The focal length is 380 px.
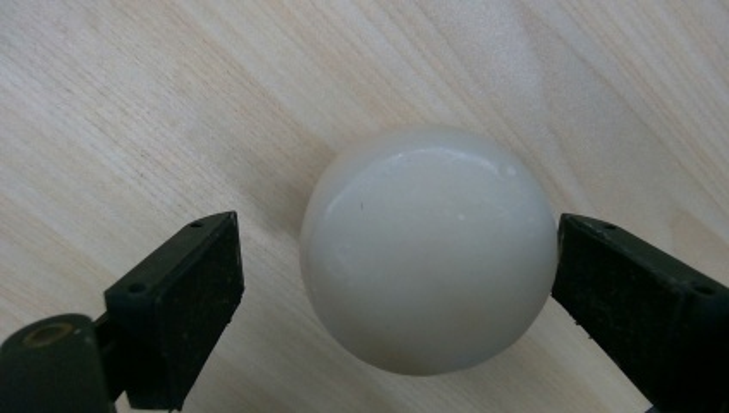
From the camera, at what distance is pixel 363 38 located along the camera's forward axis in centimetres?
11.2

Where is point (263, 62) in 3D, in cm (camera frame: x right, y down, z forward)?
(-3.0, -4.3, 11.3)

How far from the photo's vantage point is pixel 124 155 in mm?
119

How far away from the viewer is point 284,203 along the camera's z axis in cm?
12.4

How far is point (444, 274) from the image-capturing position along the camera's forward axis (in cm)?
9.4

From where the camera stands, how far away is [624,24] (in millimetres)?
112

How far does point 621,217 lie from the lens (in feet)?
0.419

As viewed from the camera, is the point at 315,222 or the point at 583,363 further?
the point at 583,363

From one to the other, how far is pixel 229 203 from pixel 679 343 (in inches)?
4.62

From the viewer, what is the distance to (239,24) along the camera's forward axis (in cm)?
11.0

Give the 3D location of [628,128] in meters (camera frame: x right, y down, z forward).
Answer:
(0.086, -0.025, 0.120)

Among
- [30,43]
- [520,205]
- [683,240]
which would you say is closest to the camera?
[520,205]

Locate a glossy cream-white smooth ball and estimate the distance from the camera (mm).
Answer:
(427, 250), 85 mm

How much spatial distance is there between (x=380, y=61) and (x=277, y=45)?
0.031 m

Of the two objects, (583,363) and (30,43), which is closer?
(30,43)

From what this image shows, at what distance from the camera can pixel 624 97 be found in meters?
0.118

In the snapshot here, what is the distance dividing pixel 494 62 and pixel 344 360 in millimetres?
115
